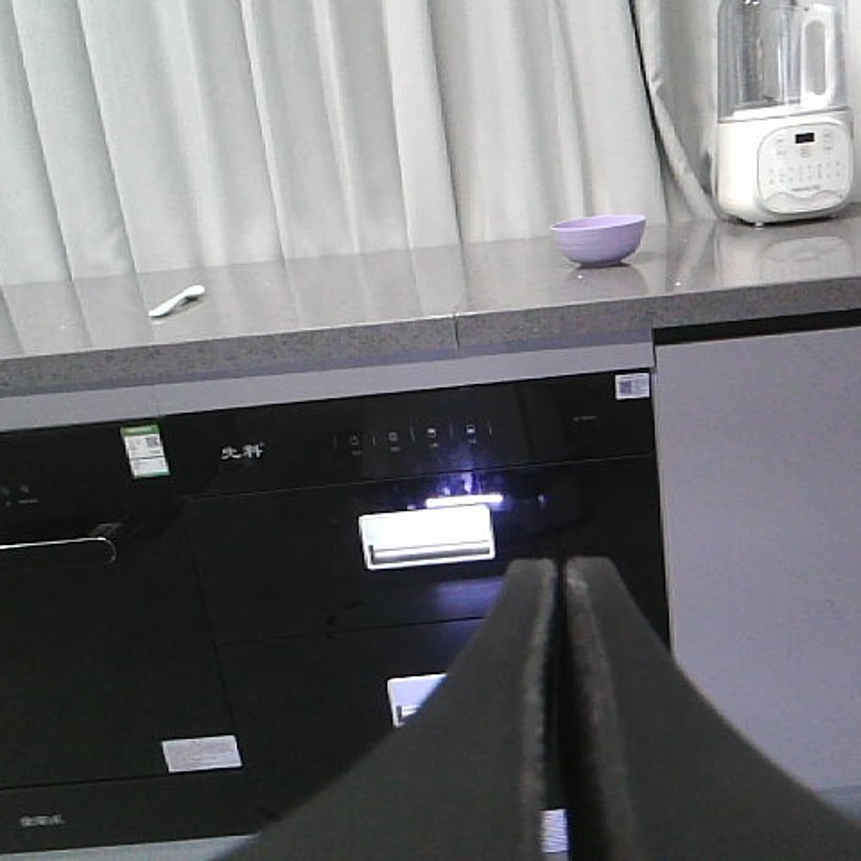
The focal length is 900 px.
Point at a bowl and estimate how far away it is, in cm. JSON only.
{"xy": [596, 241], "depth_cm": 120.7}
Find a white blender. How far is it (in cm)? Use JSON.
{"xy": [784, 144], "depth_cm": 139.8}
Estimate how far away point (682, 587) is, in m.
1.17
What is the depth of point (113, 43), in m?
1.55
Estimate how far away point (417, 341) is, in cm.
104.0
